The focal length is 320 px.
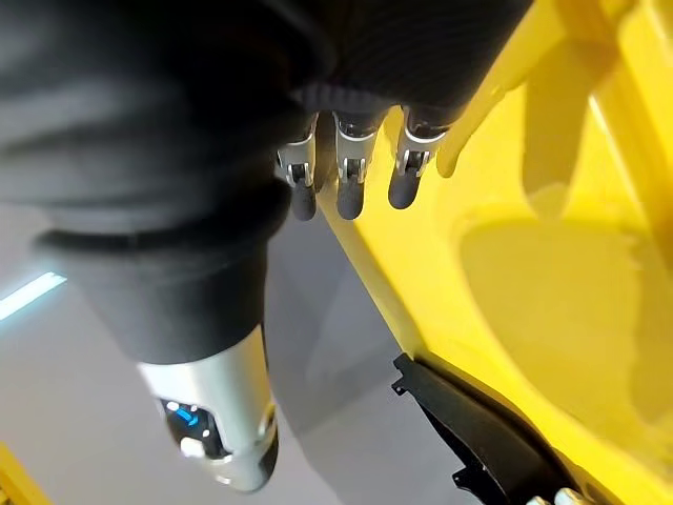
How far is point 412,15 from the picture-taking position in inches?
2.36

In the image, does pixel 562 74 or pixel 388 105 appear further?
pixel 562 74

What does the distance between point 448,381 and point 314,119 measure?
30.5 centimetres

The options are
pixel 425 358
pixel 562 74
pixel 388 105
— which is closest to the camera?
pixel 388 105

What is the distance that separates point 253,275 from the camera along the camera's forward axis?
0.227 feet

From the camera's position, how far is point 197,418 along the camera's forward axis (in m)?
0.09

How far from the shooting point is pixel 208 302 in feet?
0.21

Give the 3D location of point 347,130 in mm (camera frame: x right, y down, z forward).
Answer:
(9, -59, 138)

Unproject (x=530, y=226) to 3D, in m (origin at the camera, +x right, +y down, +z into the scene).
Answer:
(0.112, -0.022, 0.174)

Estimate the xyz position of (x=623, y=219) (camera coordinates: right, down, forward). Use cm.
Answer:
(12.9, -2.0, 13.7)

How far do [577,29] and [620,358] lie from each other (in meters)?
0.16

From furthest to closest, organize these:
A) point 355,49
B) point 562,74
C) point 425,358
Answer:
point 425,358, point 562,74, point 355,49

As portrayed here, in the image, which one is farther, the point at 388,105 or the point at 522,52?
the point at 522,52

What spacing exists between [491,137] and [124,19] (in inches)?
6.90

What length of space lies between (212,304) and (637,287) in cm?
18.5

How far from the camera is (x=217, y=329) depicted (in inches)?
2.81

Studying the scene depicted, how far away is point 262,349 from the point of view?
9.2 centimetres

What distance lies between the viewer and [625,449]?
0.622 feet

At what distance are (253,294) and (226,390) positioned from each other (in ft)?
0.12

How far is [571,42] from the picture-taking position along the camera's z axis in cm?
11.9

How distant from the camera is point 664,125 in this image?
0.363 ft

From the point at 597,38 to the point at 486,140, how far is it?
61 millimetres

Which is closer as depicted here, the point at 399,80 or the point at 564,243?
the point at 399,80
